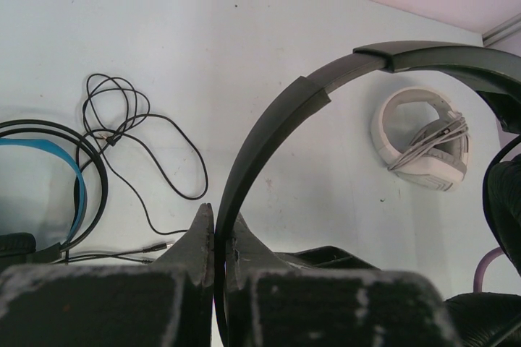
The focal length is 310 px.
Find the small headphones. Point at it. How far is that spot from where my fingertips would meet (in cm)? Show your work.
Where the fingertips would meet: pixel (221, 211), depth ≈ 14.9 cm
Small headphones: pixel (430, 165), depth ≈ 53.9 cm
Forward = object depth - fingertip depth = 53.9 - 14.9 = 39.0 cm
Right of the fingertips ≈ 35.8 cm
Down from the fingertips ≈ -3.2 cm
Total distance = √(forward² + right² + down²) = √(39.0² + 35.8² + (-3.2)²) = 53.0 cm
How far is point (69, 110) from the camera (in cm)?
44.9
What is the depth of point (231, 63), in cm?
54.7
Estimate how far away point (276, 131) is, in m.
0.090
